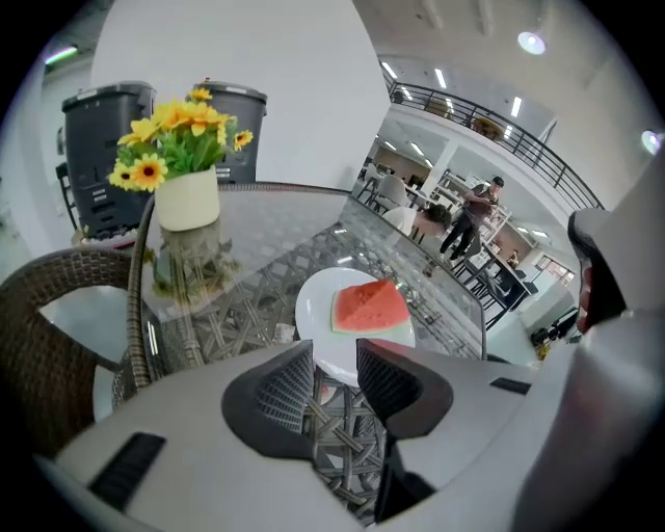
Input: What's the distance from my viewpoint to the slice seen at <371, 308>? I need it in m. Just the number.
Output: 0.154
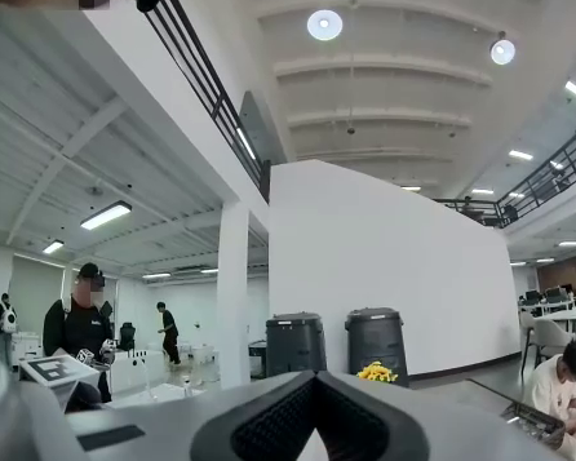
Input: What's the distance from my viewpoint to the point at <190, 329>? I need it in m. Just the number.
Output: 4.805
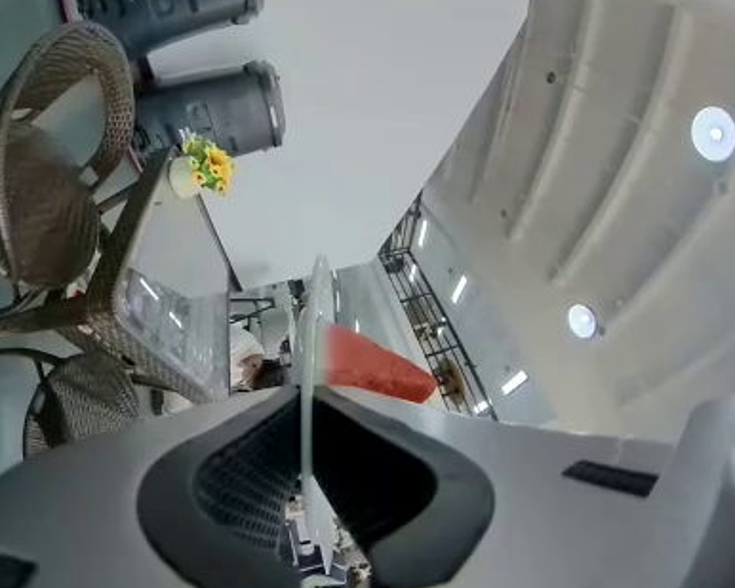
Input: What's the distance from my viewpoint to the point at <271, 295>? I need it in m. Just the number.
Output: 3.042
